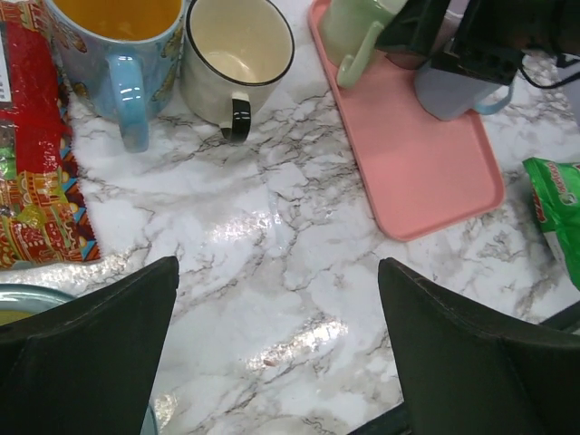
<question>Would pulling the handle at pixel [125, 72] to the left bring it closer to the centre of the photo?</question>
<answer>No</answer>
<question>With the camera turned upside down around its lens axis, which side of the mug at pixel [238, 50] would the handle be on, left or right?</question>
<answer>Right</answer>
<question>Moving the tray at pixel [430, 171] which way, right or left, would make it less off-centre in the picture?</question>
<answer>Left</answer>
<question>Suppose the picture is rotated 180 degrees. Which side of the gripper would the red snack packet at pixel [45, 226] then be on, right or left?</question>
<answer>Right</answer>
